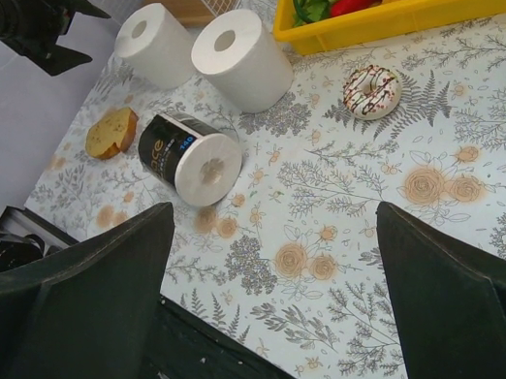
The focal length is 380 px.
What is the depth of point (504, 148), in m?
0.386
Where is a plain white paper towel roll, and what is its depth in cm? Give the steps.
Pixel: (237, 55)
Edge pixels: (209, 24), (281, 96)
Apparent size = √((281 - 209)² + (96 - 24)²) = 102 px
Real size ≈ 14.2 cm
Distance = focal length × real size / apparent size = 380 × 14.2 / 102 = 52.9 cm
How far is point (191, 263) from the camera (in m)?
0.511
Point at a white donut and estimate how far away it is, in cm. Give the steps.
Pixel: (372, 89)
Edge pixels: (351, 112), (392, 72)
Apparent size = √((392 - 351)² + (112 - 72)²) = 57 px
Real size ≈ 6.7 cm
Distance = focal length × real size / apparent size = 380 × 6.7 / 57 = 44.7 cm
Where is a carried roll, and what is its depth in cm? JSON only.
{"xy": [196, 158], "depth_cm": 46.4}
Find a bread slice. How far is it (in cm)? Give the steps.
Pixel: (110, 138)
Edge pixels: (89, 155), (136, 115)
Apparent size = √((136 - 89)² + (155 - 115)²) = 62 px
Real size ≈ 11.2 cm
Distance = focal length × real size / apparent size = 380 × 11.2 / 62 = 68.6 cm
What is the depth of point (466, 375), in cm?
7.9
